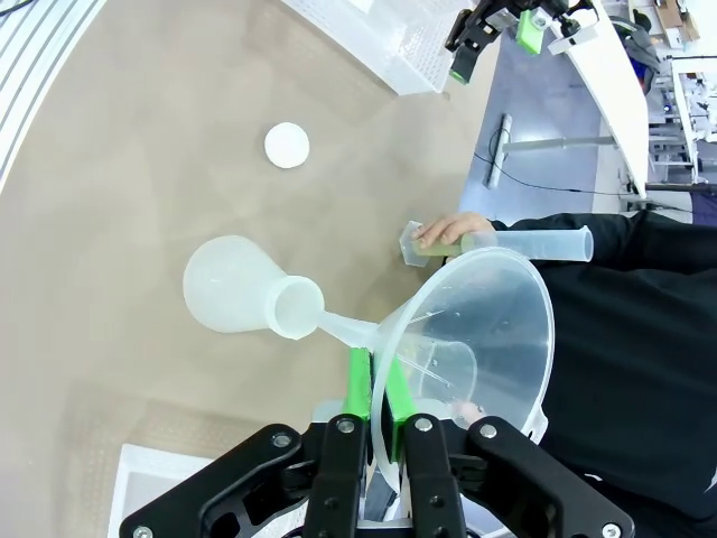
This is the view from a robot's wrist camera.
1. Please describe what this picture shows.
A robotic gripper with green-tipped jaws holds a translucent funnel near a conical flask on a tan work surface, while a person in dark clothing holds a cylindrical vessel nearby.
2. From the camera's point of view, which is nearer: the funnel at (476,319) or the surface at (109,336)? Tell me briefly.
The funnel at (476,319), it seems.
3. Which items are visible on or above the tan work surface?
A funnel, a conical flask, a cylindrical vessel, a white disc, white baskets and robotic grippers
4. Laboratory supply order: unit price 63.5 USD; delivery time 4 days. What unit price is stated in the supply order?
63.5 USD
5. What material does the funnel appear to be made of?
Translucent plastic
